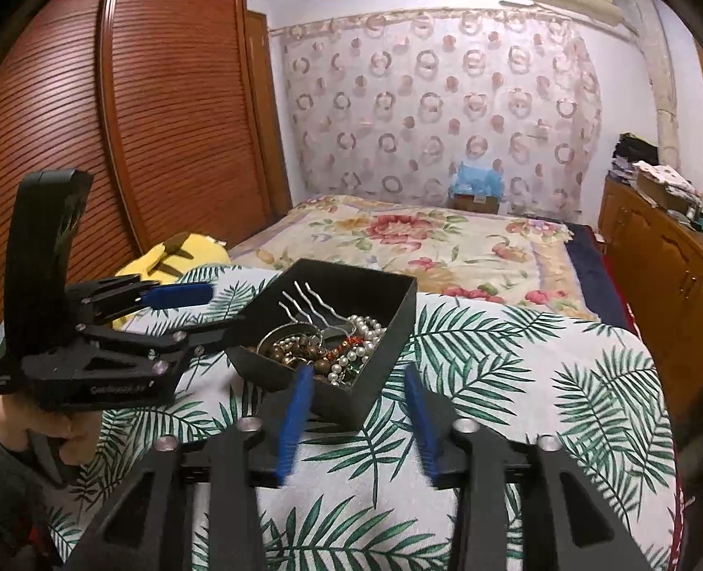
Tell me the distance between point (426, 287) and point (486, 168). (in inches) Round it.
Straight line: 57 in.
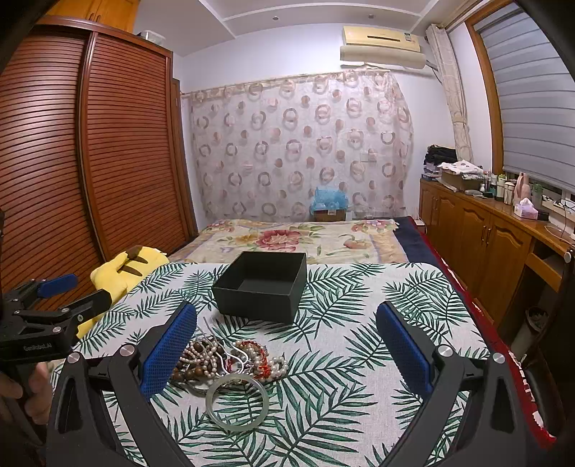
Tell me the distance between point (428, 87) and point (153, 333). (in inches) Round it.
Straight line: 106 in.
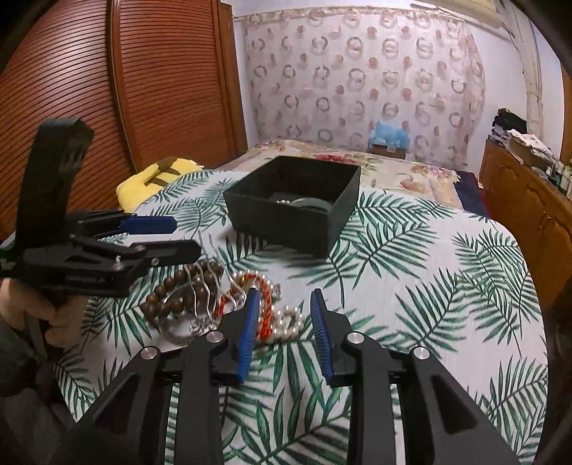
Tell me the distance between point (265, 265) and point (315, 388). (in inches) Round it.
Straight line: 5 in.
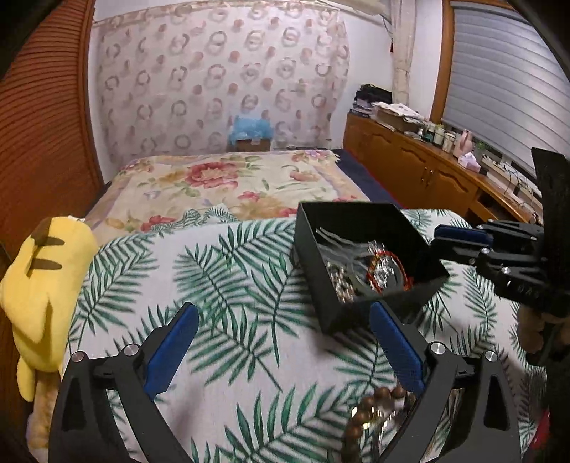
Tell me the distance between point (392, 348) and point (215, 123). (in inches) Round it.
Straight line: 80 in.
